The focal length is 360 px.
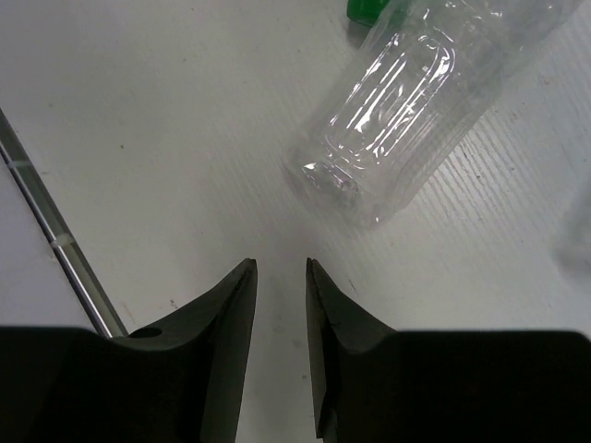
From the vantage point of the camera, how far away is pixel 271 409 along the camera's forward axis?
0.24m

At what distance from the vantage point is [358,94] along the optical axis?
202 millimetres

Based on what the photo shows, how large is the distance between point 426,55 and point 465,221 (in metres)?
0.09

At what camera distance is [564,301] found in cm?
19.4

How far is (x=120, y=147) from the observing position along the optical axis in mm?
236

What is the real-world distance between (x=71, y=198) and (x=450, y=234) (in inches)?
9.72

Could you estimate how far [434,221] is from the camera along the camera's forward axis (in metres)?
0.20

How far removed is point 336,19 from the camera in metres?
0.20

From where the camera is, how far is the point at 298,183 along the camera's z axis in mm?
215

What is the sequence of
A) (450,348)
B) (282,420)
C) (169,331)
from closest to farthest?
(450,348)
(169,331)
(282,420)

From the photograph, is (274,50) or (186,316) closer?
(186,316)

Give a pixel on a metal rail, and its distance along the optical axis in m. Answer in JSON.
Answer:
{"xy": [55, 231], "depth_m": 0.252}

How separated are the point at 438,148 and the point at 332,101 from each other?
64 mm

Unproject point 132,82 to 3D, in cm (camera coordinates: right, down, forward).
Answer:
(-10.4, -9.2, 22.8)

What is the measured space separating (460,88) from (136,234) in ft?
0.71

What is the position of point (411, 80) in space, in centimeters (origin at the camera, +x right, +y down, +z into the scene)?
(6.3, -8.0, 19.6)

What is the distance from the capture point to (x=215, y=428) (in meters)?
0.08

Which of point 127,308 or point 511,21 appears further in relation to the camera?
point 127,308
